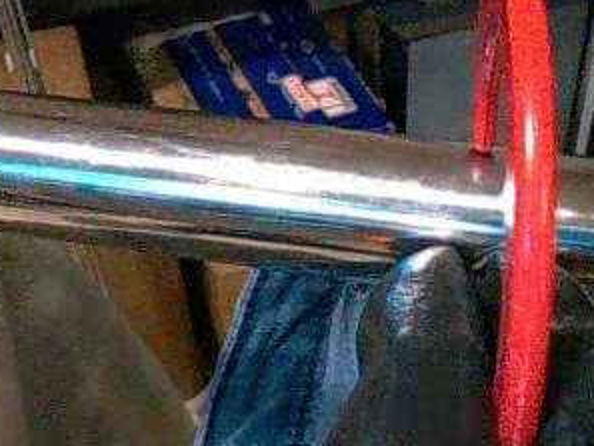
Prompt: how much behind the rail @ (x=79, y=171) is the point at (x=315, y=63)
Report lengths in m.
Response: 0.859

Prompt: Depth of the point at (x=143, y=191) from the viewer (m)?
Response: 0.116

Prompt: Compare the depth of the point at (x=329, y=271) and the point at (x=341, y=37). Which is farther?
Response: point at (x=341, y=37)

